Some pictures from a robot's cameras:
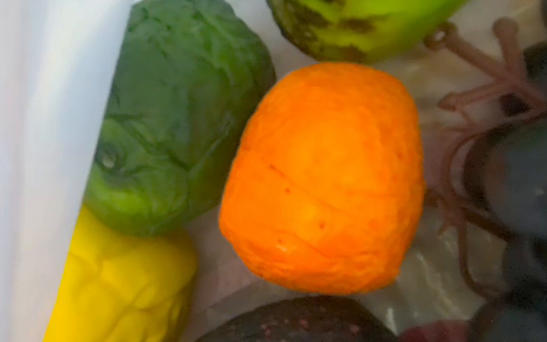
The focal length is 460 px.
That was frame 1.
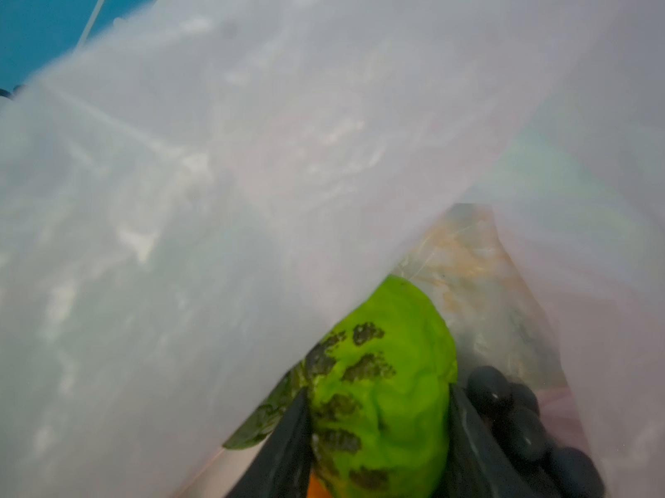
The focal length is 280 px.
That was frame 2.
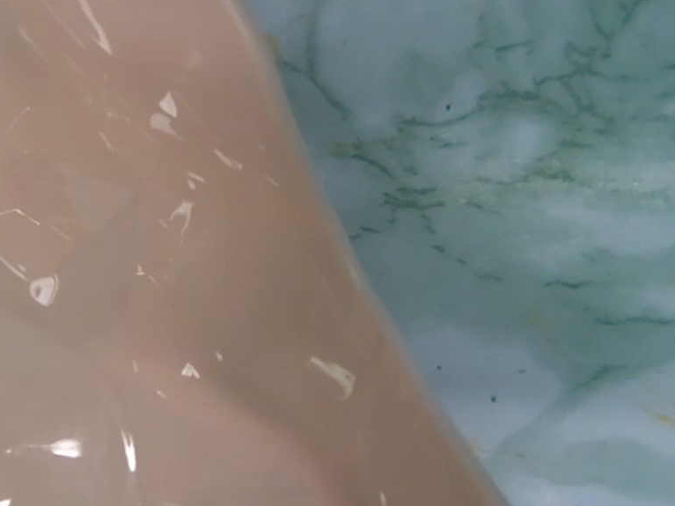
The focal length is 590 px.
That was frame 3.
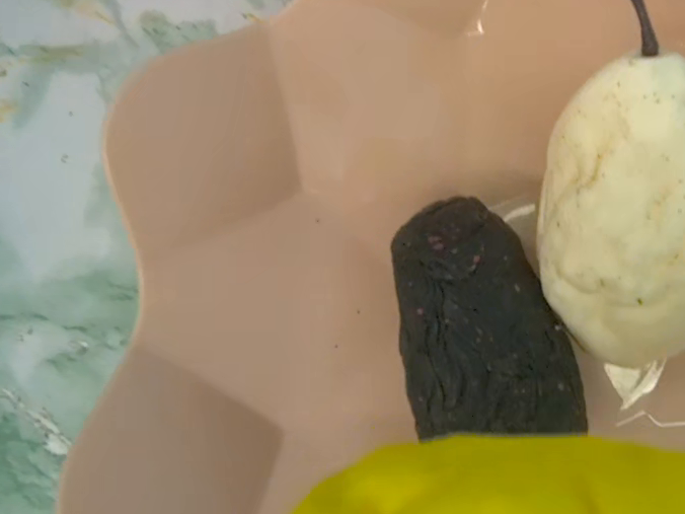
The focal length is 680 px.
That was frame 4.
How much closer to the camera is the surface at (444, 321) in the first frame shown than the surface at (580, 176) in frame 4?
3.0 centimetres
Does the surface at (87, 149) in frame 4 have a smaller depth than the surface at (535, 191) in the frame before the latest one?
no
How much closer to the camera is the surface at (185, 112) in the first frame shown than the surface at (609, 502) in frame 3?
4.2 centimetres
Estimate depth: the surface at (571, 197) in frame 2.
approximately 14.0 centimetres
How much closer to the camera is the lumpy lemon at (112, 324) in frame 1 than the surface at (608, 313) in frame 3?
2.5 centimetres
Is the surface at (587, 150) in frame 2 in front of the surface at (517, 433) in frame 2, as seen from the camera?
no
